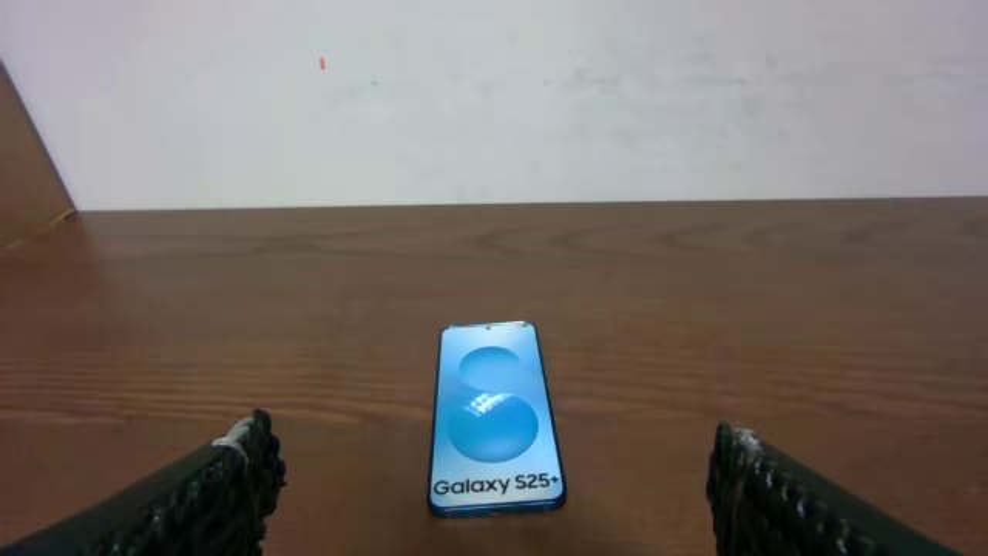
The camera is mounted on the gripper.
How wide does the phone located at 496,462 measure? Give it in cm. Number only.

7.4

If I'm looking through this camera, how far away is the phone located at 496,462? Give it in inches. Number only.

11.2

